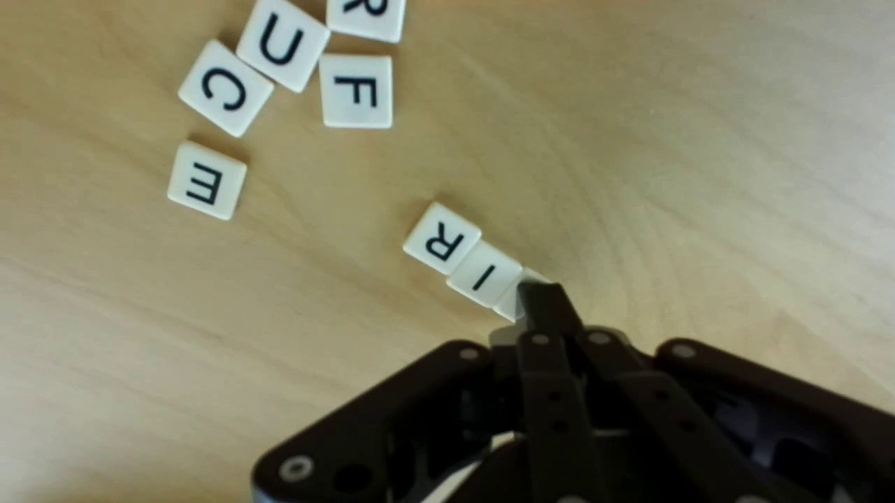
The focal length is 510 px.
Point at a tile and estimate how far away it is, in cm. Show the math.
Position in the image: (225, 89)
Opposite edges: (205, 116), (243, 62)
Span in pixels = √((243 − 205)² + (116 − 62)²) = 66 px
Real span ≈ 1.8 cm
Distance from the camera = focal length × real span / span in pixels = 510 × 1.8 / 66 = 13.9 cm
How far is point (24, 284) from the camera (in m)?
0.17
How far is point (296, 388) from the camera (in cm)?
18.9
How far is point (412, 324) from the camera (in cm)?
17.9
